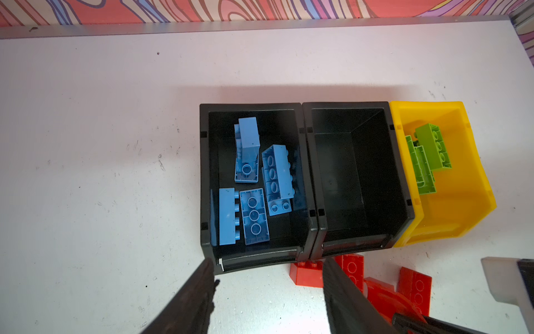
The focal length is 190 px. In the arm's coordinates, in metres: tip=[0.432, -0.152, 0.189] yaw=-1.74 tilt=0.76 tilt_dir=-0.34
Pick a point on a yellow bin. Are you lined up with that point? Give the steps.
Yellow bin: at (462, 208)
Spot straight below the gripper: (248, 240)
Gap right in the picture ≈ 0.311 m
Gap up in the picture ≈ 0.039 m
Picture right, in the arm's axes = (cos(yaw), sin(yaw)) = (cos(-1.74), sin(-1.74)) = (-0.168, -0.986)
Picture up, in the arm's axes = (-sin(yaw), cos(yaw)) = (0.986, -0.168)
Move = gap right * picture right + gap up * picture up = 0.311 * (-0.168, -0.986) + 0.039 * (0.986, -0.168) = (-0.014, -0.313) m
Target = tip + move = (0.432, -0.152) + (-0.014, -0.313) = (0.418, -0.465) m
Distance to move = sqrt((-0.014)^2 + (-0.313)^2) = 0.313 m
Lined up (within 0.02 m)? 0.313 >= 0.02, so no
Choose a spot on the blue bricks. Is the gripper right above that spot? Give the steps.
Blue bricks: at (253, 216)
Spot straight below the gripper: (248, 240)
Gap right in the picture ≈ 0.006 m
Gap up in the picture ≈ 0.028 m
Picture right, in the arm's axes = (cos(yaw), sin(yaw)) = (cos(-1.74), sin(-1.74)) = (-0.168, -0.986)
Picture up, in the arm's axes = (-sin(yaw), cos(yaw)) = (0.986, -0.168)
Move = gap right * picture right + gap up * picture up = 0.006 * (-0.168, -0.986) + 0.028 * (0.986, -0.168) = (0.027, -0.011) m
Target = tip + move = (0.432, -0.152) + (0.027, -0.011) = (0.459, -0.163) m
Distance to move = sqrt(0.027^2 + (-0.011)^2) = 0.029 m
Lined up (within 0.02 m)? 0.029 >= 0.02, so no
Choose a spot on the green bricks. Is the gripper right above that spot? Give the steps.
Green bricks: at (430, 148)
Spot straight below the gripper: (248, 240)
Gap right in the picture ≈ 0.259 m
Gap up in the picture ≈ 0.118 m
Picture right, in the arm's axes = (cos(yaw), sin(yaw)) = (cos(-1.74), sin(-1.74)) = (-0.168, -0.986)
Picture up, in the arm's axes = (-sin(yaw), cos(yaw)) = (0.986, -0.168)
Move = gap right * picture right + gap up * picture up = 0.259 * (-0.168, -0.986) + 0.118 * (0.986, -0.168) = (0.073, -0.275) m
Target = tip + move = (0.432, -0.152) + (0.073, -0.275) = (0.505, -0.427) m
Distance to move = sqrt(0.073^2 + (-0.275)^2) = 0.285 m
Lined up (within 0.02 m)? 0.285 >= 0.02, so no
